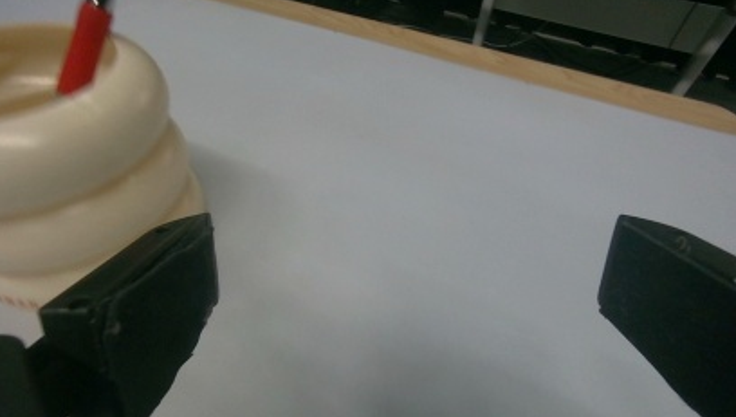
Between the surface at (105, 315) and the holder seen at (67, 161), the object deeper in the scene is the holder seen at (67, 161).
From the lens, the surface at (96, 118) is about 14 cm away.
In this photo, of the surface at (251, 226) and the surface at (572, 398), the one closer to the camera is the surface at (572, 398).
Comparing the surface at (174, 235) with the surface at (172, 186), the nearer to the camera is the surface at (174, 235).
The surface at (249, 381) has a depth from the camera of 17 cm.
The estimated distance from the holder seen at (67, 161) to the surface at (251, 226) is 10 cm.
